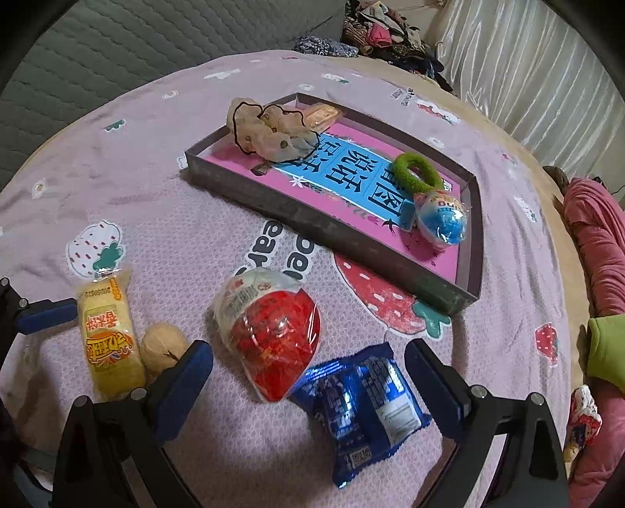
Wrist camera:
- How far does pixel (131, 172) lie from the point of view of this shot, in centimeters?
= 19.8
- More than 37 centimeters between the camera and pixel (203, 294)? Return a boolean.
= False
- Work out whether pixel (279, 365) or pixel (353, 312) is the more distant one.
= pixel (353, 312)
